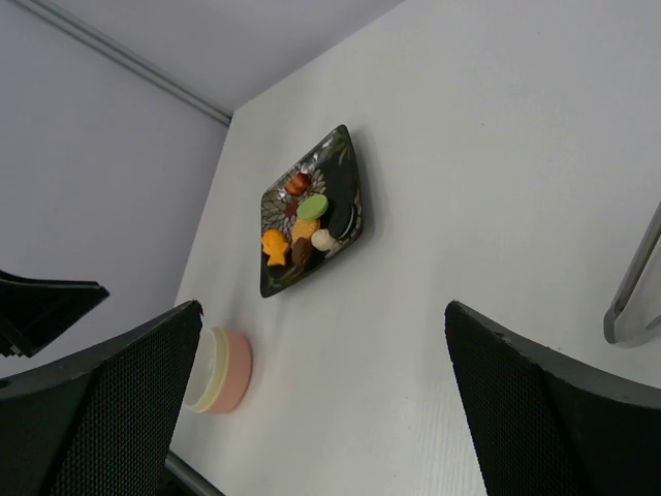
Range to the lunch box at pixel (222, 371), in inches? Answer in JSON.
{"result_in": 20}
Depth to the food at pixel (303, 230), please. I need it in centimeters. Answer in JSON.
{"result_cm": 53}
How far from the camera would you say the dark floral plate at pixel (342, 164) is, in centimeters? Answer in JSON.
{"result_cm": 53}
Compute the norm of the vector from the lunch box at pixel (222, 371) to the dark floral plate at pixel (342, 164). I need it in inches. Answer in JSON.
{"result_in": 12}
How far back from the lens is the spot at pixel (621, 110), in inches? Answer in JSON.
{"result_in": 12}
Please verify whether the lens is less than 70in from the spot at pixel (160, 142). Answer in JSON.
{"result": true}
